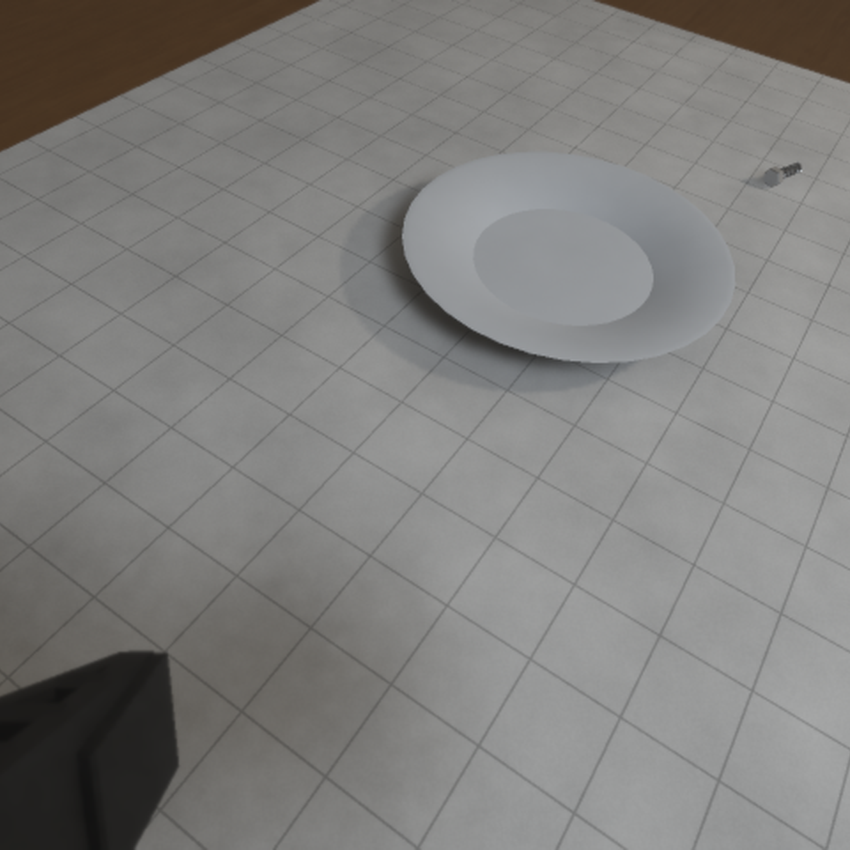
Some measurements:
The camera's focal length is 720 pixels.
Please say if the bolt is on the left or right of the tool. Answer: right
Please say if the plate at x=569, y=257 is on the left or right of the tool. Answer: right
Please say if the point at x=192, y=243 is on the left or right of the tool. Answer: left
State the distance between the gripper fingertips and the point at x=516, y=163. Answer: 32.3 centimeters
